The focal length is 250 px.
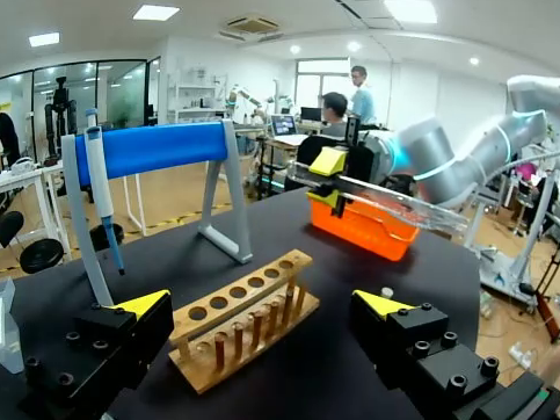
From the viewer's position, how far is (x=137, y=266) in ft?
1.387

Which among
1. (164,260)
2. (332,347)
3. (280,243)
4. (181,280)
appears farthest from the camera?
(280,243)

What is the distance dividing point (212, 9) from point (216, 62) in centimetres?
182.2

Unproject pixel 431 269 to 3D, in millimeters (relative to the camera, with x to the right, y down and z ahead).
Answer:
(371, 145, 505)

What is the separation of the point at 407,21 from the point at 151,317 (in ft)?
13.006

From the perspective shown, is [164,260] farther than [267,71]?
No

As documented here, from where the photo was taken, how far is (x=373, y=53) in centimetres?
409.1

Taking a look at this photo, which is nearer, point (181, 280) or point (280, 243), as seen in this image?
point (181, 280)

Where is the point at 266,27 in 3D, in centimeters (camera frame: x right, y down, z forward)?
(-17.7, -319.8, 345.0)

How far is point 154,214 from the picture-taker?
2.275 metres

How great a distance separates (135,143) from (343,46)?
5.159 m

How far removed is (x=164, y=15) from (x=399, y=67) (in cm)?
462.4

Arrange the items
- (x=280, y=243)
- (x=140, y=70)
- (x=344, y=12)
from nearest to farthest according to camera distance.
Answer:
(x=280, y=243), (x=344, y=12), (x=140, y=70)

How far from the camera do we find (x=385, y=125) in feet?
15.684

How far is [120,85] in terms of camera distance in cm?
421.0

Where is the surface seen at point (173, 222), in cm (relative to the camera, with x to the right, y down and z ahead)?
(-100.0, 11.9, 216.7)

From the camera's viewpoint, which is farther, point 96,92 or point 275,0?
point 96,92

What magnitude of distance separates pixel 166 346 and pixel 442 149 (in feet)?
1.719

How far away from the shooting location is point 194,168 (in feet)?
12.641

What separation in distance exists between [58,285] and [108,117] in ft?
18.857

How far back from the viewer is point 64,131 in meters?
1.917

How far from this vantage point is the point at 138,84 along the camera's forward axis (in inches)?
179.11

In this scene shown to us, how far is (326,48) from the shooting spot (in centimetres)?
431.8
